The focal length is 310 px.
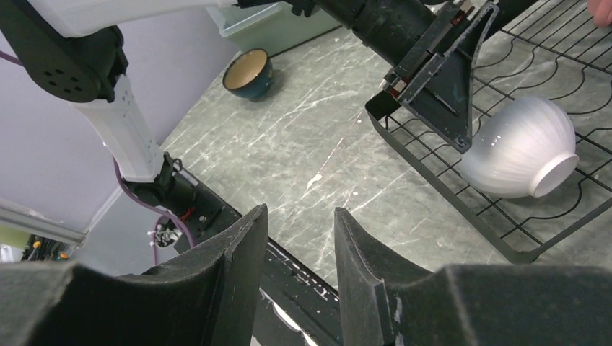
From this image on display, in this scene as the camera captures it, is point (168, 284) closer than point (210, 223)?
Yes

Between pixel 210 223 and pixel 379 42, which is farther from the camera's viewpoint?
pixel 210 223

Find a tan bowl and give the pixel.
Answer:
(249, 72)

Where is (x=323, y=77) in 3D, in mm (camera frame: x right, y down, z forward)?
(25, -200, 665)

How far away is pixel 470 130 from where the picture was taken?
28.6 cm

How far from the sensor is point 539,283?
0.032 metres

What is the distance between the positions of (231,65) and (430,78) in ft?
1.906

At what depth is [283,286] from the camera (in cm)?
46.6

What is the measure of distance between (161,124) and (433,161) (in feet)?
2.336

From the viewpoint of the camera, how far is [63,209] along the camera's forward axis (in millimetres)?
757

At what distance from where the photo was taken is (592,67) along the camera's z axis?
1.304 ft

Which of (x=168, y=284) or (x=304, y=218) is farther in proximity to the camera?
(x=304, y=218)

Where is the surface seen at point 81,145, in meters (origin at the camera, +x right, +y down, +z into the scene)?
(-0.546, -0.061, 0.735)

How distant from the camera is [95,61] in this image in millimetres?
334

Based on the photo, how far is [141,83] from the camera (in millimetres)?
772

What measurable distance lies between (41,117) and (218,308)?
82.9 centimetres

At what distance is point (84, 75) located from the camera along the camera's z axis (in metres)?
0.325

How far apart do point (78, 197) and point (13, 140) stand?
0.183 m
